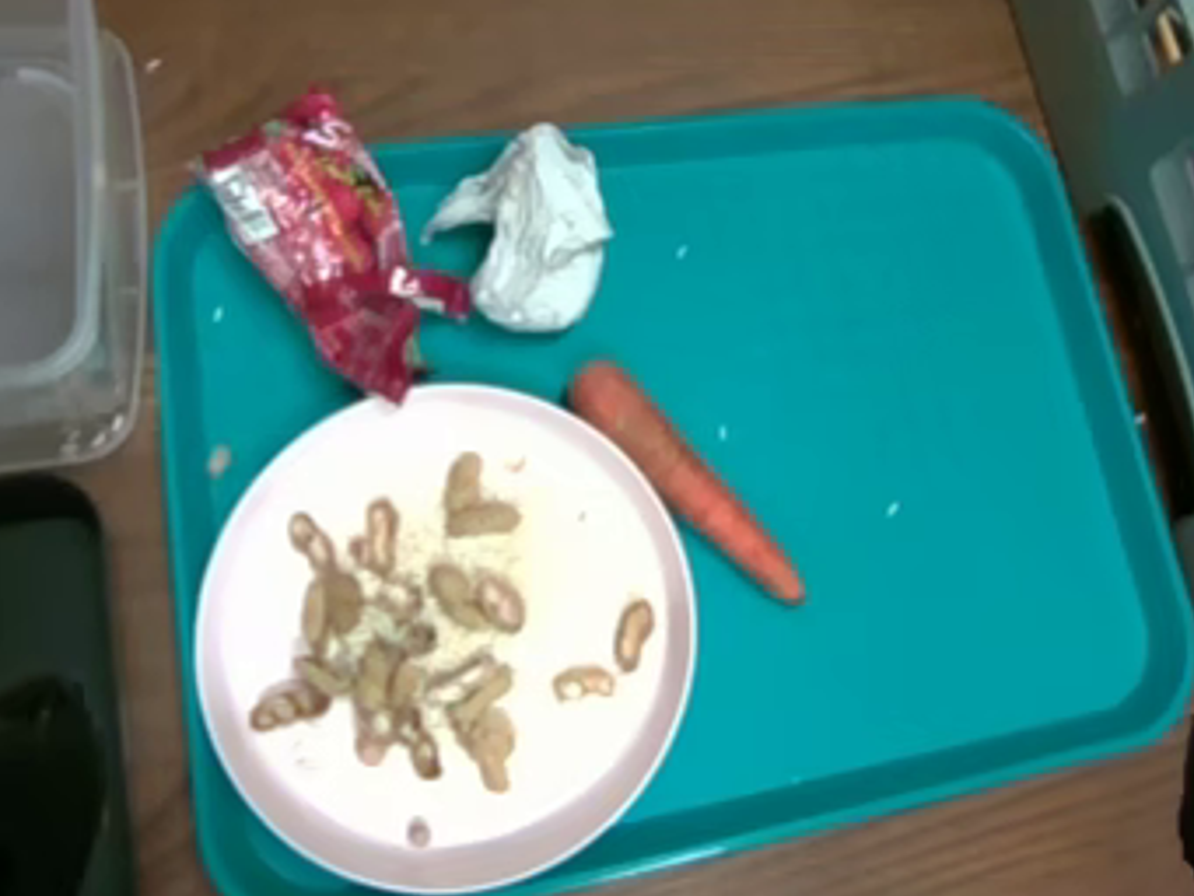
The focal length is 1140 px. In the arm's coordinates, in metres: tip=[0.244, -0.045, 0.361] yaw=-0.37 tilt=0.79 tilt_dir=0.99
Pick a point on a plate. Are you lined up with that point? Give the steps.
Plate: pixel (593, 554)
Spot straight below the gripper: (450, 711)
Offset right in the image ≈ 0.054 m
Offset up in the image ≈ 0.061 m
Image right, in the arm's axes = (cos(yaw), sin(yaw)) = (cos(-0.37), sin(-0.37)) = (0.932, -0.362)
Image up, in the arm's axes = (-sin(yaw), cos(yaw)) = (0.362, 0.932)
Move = offset right · image right + offset up · image up = 0.054 · (0.932, -0.362) + 0.061 · (0.362, 0.932) = (0.072, 0.037) m
New position = tip + move = (0.244, -0.045) + (0.072, 0.037) = (0.316, -0.008) m
Distance to move = √(0.072² + 0.037²) = 0.081 m
Lined up (within 0.02 m)? 0.081 ≥ 0.02, so no
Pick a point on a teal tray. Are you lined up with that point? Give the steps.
Teal tray: pixel (849, 313)
Spot straight below the gripper: (450, 711)
Offset right in the image ≈ 0.170 m
Offset up in the image ≈ 0.174 m
Image right, in the arm's axes = (cos(yaw), sin(yaw)) = (cos(-0.37), sin(-0.37)) = (0.932, -0.362)
Image up, in the arm's axes = (-sin(yaw), cos(yaw)) = (0.362, 0.932)
Move = offset right · image right + offset up · image up = 0.170 · (0.932, -0.362) + 0.174 · (0.362, 0.932) = (0.221, 0.101) m
New position = tip + move = (0.244, -0.045) + (0.221, 0.101) = (0.465, 0.056) m
Distance to move = √(0.221² + 0.101²) = 0.243 m
Lined up (within 0.02 m)? 0.243 ≥ 0.02, so no
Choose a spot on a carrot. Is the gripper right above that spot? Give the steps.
Carrot: pixel (611, 400)
Spot straight below the gripper: (450, 711)
Offset right in the image ≈ 0.056 m
Offset up in the image ≈ 0.120 m
Image right, in the arm's axes = (cos(yaw), sin(yaw)) = (cos(-0.37), sin(-0.37)) = (0.932, -0.362)
Image up, in the arm's axes = (-sin(yaw), cos(yaw)) = (0.362, 0.932)
Move = offset right · image right + offset up · image up = 0.056 · (0.932, -0.362) + 0.120 · (0.362, 0.932) = (0.096, 0.092) m
New position = tip + move = (0.244, -0.045) + (0.096, 0.092) = (0.340, 0.047) m
Distance to move = √(0.096² + 0.092²) = 0.133 m
Lined up (within 0.02 m)? 0.133 ≥ 0.02, so no
